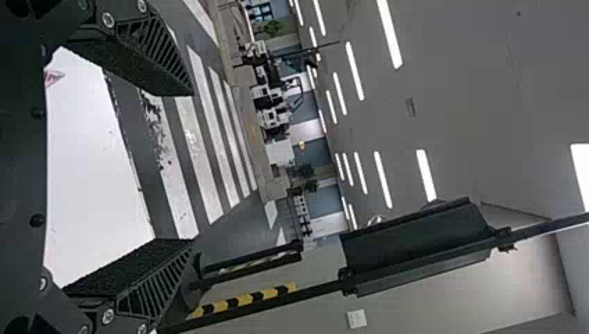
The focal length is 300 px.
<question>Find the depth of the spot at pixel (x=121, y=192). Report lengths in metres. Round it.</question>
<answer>0.55 m from the camera.</answer>
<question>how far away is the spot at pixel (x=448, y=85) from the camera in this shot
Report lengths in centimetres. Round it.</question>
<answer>Approximately 303 cm.</answer>
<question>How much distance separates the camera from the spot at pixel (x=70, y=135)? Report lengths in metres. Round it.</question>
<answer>0.47 m, roughly.</answer>
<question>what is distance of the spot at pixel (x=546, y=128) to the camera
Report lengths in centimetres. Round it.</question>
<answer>Close to 199 cm.</answer>
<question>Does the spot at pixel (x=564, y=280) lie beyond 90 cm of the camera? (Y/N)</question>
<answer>Y</answer>
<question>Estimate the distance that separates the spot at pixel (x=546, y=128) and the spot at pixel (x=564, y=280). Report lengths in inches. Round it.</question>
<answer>~45 in</answer>
